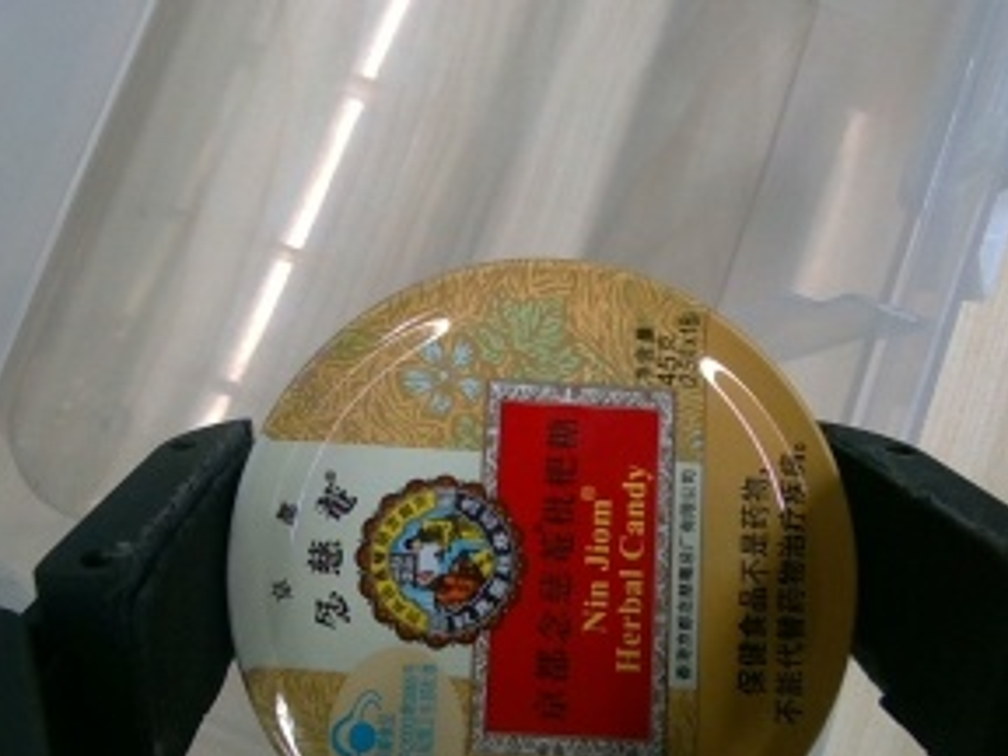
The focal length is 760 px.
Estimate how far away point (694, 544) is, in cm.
8.2
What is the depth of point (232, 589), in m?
0.08
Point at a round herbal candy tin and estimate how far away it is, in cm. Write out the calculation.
Location: (540, 540)
Endpoints: (232, 547), (852, 547)
Size in pixels = 852 − 232 = 620 px
Actual size ≈ 6.8 cm
Distance = focal length × actual size ÷ size in pixels = 760 × 6.8 ÷ 620 = 8.3 cm
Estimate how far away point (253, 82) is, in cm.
21.8
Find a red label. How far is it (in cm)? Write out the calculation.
Location: (579, 477)
Endpoints: (568, 738), (582, 409)
Size in pixels = √((582 − 568)² + (738 − 409)²) = 329 px
Actual size ≈ 3.5 cm
Distance = focal length × actual size ÷ size in pixels = 760 × 3.5 ÷ 329 = 8.1 cm
